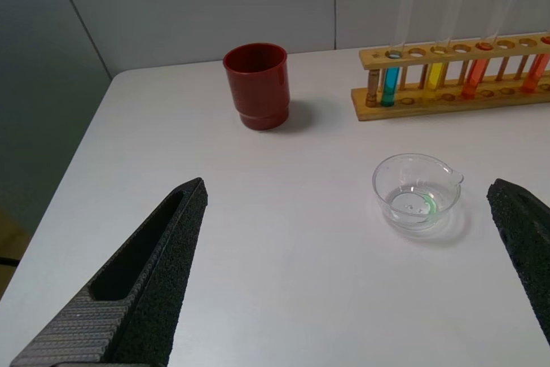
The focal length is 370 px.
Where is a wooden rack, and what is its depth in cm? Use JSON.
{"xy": [502, 73], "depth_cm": 51.7}
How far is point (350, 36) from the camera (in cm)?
64.3
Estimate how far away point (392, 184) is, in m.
0.415
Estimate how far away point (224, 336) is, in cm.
31.9
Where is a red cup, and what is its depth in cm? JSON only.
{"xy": [258, 84], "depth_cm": 44.6}
